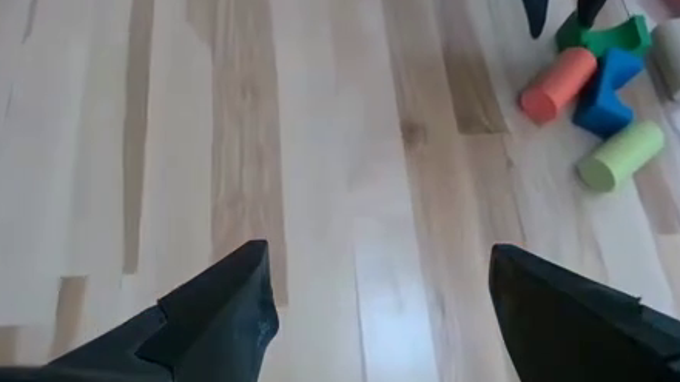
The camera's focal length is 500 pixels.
For the spot at (x=250, y=339) versus the spot at (x=144, y=17), the deeper object is the spot at (x=144, y=17).
The vector from the spot at (x=144, y=17) to the spot at (x=306, y=379) has a length of 27.9 cm.
Going straight from the spot at (x=614, y=94) to the spot at (x=529, y=279) covers 33.5 cm.
